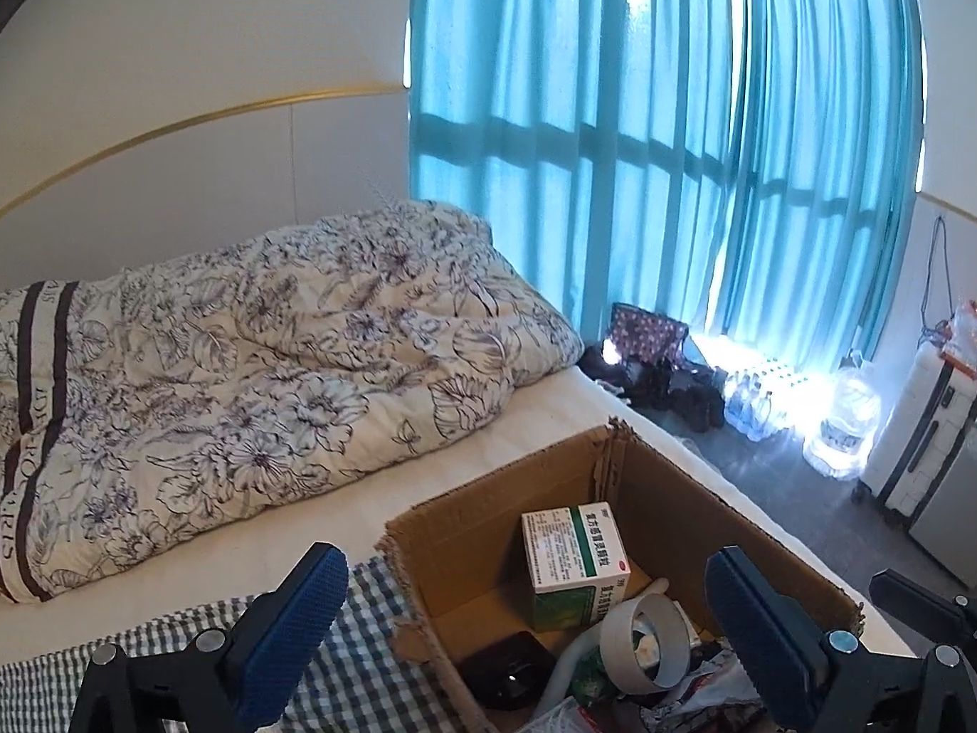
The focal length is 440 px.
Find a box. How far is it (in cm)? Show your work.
Pixel: (576, 554)
Opposite edges: (529, 570), (626, 561)
Size in pixels = √((626 - 529)² + (570 - 561)²) = 97 px
Actual size ≈ 7.7 cm
Distance = focal length · actual size / size in pixels = 440 · 7.7 / 97 = 34.9 cm
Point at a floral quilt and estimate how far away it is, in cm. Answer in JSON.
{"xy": [152, 406], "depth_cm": 52.4}
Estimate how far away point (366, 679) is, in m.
0.323
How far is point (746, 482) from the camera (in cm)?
146.0
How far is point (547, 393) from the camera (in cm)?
69.0
